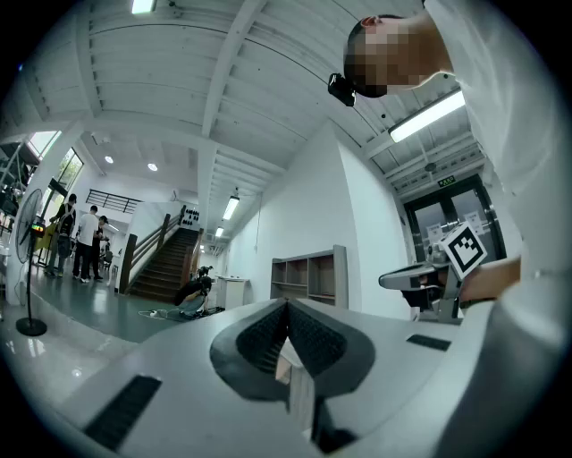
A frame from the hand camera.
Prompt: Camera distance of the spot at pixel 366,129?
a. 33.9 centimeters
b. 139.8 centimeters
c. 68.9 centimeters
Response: b

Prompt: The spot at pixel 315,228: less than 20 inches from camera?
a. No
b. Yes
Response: a

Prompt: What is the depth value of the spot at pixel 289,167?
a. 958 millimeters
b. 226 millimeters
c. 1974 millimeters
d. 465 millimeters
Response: c

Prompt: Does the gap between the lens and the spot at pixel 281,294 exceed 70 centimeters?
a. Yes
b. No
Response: a

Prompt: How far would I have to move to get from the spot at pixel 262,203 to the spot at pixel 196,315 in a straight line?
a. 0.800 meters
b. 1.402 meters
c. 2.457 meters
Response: c

